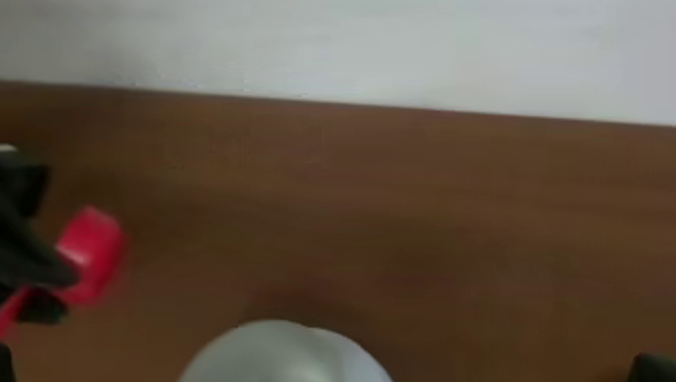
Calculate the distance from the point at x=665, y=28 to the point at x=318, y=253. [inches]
I'd say 14.2 inches.

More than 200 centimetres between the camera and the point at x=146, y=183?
No.

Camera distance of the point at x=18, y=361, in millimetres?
Its depth is about 585 millimetres.

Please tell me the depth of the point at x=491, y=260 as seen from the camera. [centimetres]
That's 53.8 centimetres.

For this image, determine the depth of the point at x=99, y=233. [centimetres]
Somewhere near 37.1 centimetres.

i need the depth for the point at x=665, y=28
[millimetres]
It's roughly 527 millimetres from the lens.

